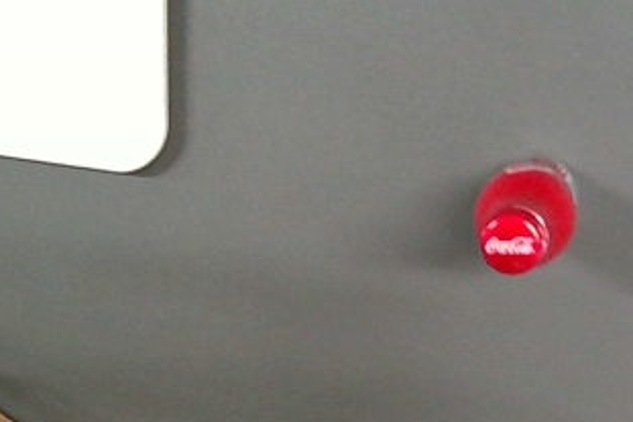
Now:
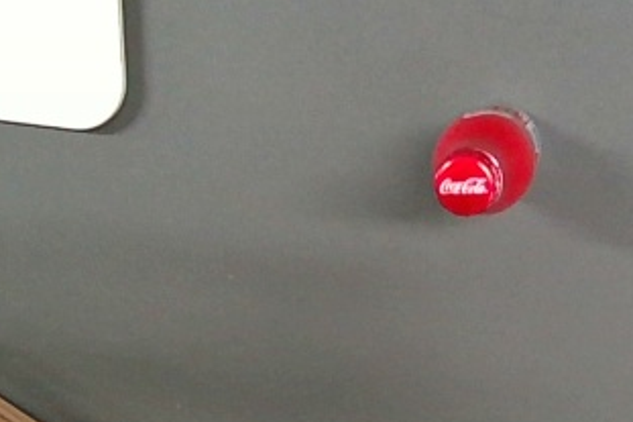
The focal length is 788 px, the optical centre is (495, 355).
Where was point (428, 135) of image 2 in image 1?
[466, 185]
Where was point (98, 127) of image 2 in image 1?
[138, 170]
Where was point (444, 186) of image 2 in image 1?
[490, 245]
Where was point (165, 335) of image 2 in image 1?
[196, 375]
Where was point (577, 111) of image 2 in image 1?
[614, 163]
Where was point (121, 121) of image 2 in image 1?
[161, 164]
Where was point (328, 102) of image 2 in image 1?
[367, 150]
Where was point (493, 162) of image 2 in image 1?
[539, 221]
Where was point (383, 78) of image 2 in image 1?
[422, 127]
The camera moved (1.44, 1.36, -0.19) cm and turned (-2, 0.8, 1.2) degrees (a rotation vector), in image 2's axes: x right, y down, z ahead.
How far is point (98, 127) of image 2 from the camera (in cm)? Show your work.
Same point in image 1: (138, 170)
Lens distortion: small
Corrected for the turn = (138, 170) rotated by (2, -0.8, -1.2) degrees = (117, 147)
Disparity in y = 147 - 127 = 20 px
Pixels from centre = 147 - 355 = -208 px
Depth = (focal length × move down - pixels from centre × move ahead) / disparity = (788 × 1.36 - (-208) × (-0.19)) / 20 = (1071.68 - 39.52) / 20 = 1032.16 / 20 = 51.6 cm
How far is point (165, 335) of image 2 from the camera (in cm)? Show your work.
Same point in image 1: (196, 375)
Lens distortion: small
Corrected for the turn = (196, 375) rotated by (2, -0.8, -1.2) degrees = (184, 354)
Disparity in x = 184 - 165 = 19 px
Pixels from centre = 184 - 495 = -311 px
Depth = (focal length × move right - pixels from centre × move ahead) / disparity = (788 × 1.44 - (-311) × (-0.19)) / 19 = (1134.72 - 59.09) / 19 = 1075.63 / 19 = 56.6 cm
